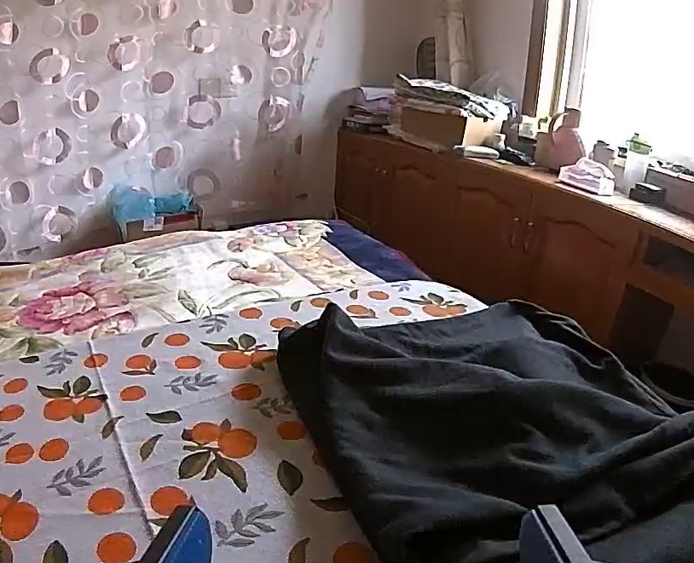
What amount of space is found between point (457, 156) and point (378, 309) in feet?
4.439

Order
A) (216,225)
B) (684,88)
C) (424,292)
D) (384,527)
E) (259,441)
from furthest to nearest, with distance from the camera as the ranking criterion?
(216,225) > (684,88) > (424,292) > (259,441) > (384,527)

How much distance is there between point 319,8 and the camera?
1985 millimetres

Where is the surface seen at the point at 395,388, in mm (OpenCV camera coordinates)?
(29, 64, 314)

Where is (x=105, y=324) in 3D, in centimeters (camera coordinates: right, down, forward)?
(-46.9, 6.7, 95.1)

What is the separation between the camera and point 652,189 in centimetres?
141.1

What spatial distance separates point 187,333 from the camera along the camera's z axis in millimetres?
408

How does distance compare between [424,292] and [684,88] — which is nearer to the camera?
[424,292]

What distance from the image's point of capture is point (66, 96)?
1624 millimetres

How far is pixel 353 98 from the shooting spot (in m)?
2.219

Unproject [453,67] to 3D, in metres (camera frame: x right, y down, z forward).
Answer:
(0.414, -0.885, 2.003)

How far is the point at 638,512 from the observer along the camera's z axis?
0.213 m

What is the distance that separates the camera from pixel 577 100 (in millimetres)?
1749

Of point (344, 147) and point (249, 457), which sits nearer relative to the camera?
point (249, 457)

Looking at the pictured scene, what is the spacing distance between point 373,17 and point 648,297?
1.613 meters

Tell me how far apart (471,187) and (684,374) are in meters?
0.894

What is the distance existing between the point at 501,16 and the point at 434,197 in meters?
0.836

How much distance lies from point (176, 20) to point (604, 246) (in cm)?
163.3

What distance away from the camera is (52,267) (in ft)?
3.958

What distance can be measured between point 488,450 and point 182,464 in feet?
0.557

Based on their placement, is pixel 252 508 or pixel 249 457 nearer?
pixel 252 508

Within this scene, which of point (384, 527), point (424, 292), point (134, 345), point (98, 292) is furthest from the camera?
point (98, 292)

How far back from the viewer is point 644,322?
53.45 inches
